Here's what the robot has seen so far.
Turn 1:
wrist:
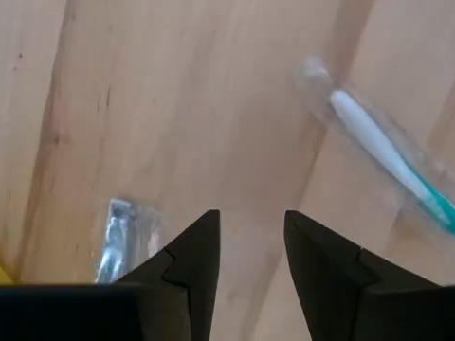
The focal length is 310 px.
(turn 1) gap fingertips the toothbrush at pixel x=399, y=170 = 7.8 centimetres
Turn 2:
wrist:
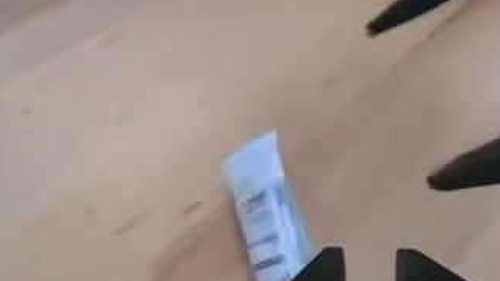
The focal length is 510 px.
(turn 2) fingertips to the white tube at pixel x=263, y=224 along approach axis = 9.3 centimetres
